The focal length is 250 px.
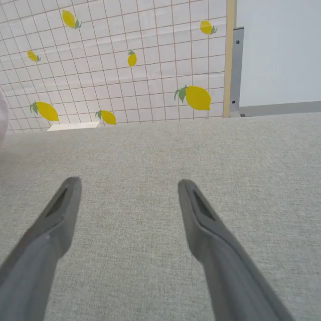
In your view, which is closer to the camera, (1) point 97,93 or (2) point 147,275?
(2) point 147,275

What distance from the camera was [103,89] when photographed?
86.2cm

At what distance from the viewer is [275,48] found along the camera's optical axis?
90.3cm

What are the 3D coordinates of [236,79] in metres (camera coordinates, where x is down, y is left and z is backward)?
(-0.300, -0.278, -0.963)

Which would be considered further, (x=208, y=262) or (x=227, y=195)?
(x=227, y=195)

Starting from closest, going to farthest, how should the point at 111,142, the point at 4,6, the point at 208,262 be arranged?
the point at 208,262
the point at 111,142
the point at 4,6

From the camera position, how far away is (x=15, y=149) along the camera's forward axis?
36.1 cm

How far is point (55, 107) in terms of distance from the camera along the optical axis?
92.4cm

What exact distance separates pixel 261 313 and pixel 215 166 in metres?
0.219

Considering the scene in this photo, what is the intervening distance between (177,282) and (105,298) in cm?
5.2

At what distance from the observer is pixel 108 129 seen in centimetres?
39.4

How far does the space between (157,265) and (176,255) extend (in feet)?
0.055

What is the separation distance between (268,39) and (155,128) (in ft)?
2.381

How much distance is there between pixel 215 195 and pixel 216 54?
0.641 metres

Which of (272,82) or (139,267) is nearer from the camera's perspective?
(139,267)

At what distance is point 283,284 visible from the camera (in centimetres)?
16.8

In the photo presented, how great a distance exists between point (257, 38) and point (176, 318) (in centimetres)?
94.9

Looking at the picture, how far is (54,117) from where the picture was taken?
94.8 centimetres

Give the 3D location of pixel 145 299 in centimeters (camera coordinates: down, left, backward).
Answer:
(9.3, 1.0, -16.4)

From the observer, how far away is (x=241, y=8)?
839mm

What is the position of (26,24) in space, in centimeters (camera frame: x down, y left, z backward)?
(-45.1, 43.6, -75.1)

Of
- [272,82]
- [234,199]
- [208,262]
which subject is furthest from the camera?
[272,82]

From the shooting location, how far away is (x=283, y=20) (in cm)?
85.3
